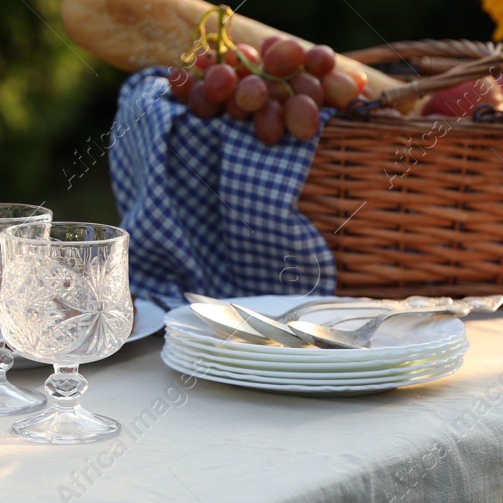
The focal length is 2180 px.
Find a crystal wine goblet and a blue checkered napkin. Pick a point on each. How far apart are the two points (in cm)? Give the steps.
Crystal wine goblet: pixel (65, 314), depth: about 147.0 cm
Blue checkered napkin: pixel (211, 200), depth: about 192.7 cm
Difference in the image plane: about 13.4 cm
Depth difference = 192.7 - 147.0 = 45.7 cm
Distance = sqrt(difference in the image plane^2 + depth difference^2) = sqrt(13.4^2 + 45.7^2) = 47.6 cm
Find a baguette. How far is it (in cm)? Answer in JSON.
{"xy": [157, 24], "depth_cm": 196.7}
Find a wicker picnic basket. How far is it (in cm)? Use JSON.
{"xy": [455, 183], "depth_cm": 185.2}
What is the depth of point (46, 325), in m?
1.472
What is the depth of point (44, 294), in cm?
146.6
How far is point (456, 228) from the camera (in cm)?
187.5
